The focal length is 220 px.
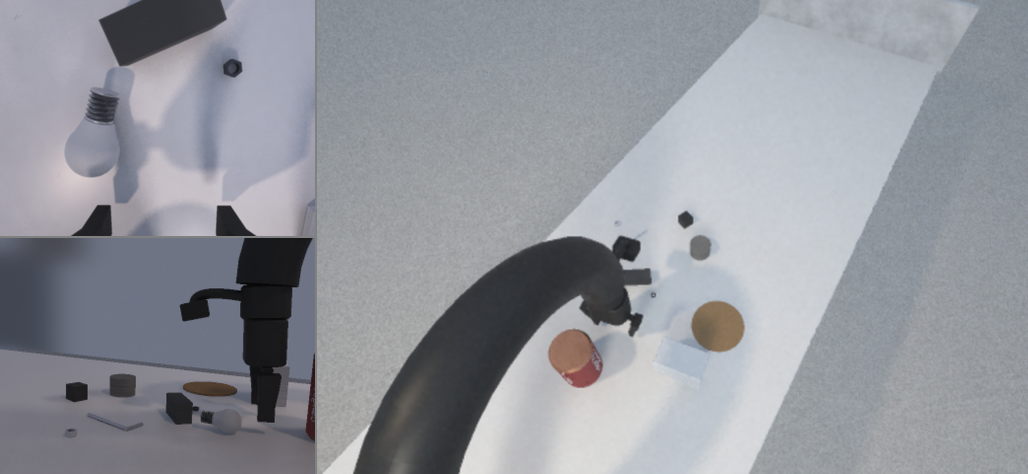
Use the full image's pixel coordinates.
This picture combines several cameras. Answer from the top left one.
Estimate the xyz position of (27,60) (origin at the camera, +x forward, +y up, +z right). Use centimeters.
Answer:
(13.5, 3.5, -7.8)

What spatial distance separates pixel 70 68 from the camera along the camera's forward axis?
136 millimetres

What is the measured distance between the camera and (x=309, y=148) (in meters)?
0.15

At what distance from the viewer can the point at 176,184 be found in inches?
6.08

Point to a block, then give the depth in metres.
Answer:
[161, 22], 0.102 metres

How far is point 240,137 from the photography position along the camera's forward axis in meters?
0.15

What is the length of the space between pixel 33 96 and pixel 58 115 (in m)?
0.02

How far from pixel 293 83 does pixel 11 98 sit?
0.18 meters

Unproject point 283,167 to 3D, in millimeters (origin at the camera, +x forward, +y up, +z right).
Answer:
(151, -34, 86)

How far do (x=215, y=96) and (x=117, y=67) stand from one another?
64mm

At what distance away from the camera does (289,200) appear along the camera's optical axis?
0.16 meters

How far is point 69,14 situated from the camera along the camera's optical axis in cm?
12.9

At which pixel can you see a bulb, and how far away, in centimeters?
[94,136], 11.9 centimeters

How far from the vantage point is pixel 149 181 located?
154 mm

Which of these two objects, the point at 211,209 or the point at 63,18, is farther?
the point at 211,209

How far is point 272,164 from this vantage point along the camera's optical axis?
0.15 metres

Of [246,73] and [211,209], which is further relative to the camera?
[211,209]

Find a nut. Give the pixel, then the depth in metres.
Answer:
(238,68), 0.133 metres

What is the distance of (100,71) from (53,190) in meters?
0.09
